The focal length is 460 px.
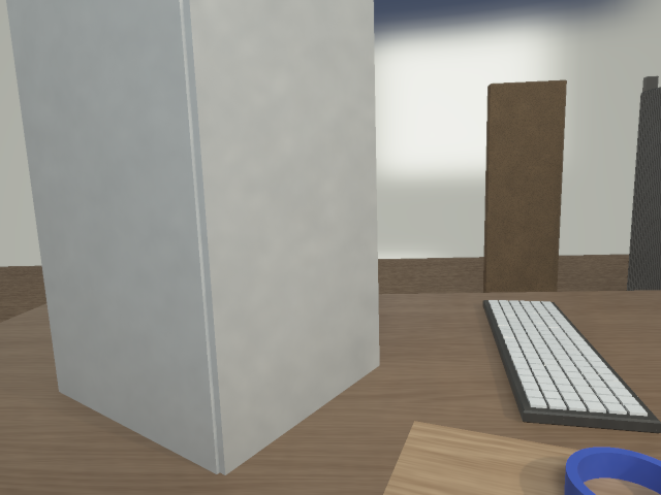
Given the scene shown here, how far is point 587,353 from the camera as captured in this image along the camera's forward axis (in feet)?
2.041

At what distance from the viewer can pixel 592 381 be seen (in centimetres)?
54.1

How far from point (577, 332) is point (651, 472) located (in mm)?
353

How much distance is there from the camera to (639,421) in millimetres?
462

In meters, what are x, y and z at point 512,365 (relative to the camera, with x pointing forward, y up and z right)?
(0.598, -0.154, 0.238)

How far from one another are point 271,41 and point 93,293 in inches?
12.88

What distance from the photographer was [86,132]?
0.464 metres

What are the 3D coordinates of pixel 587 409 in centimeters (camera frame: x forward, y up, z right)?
(48.3, -17.2, 27.1)

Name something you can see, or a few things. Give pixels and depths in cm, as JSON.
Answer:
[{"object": "keyboard", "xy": [561, 371], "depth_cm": 56.8}]

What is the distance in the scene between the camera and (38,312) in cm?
96.4

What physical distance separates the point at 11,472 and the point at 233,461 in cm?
21.1

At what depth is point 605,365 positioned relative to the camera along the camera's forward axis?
582mm

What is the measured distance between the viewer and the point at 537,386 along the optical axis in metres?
0.533

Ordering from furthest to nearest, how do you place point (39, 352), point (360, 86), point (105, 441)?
1. point (39, 352)
2. point (360, 86)
3. point (105, 441)

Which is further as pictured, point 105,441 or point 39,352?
point 39,352

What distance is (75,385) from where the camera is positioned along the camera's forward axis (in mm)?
565

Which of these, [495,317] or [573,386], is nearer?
[573,386]

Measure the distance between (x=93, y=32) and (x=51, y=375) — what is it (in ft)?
1.552
